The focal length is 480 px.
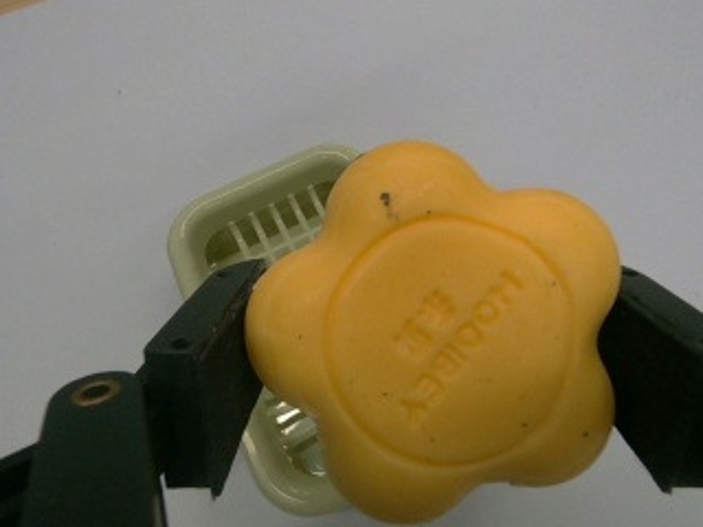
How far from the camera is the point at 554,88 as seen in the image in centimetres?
23.4

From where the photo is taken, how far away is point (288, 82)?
24.6 centimetres

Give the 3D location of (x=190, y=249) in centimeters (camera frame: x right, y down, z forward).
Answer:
(-6.0, -0.5, 17.9)

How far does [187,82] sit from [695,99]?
0.255m

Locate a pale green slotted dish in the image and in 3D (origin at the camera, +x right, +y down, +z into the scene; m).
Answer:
[266, 220], at (-0.034, -0.017, 0.196)

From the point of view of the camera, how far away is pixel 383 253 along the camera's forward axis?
70 mm

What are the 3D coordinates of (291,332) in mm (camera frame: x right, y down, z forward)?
(-9, 10, 72)

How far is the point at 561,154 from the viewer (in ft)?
0.718

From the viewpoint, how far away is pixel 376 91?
0.789 ft

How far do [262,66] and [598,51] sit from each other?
0.576 feet

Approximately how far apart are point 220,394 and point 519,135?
199mm

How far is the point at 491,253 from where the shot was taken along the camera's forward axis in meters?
0.069

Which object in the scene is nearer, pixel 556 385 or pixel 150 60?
pixel 556 385

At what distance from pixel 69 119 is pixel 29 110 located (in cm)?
2.3

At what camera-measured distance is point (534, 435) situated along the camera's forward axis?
7.1 centimetres

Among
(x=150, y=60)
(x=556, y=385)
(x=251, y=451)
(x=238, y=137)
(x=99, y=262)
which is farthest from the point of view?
(x=150, y=60)

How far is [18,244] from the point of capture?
0.218 meters

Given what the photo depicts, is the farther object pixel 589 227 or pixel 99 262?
pixel 99 262
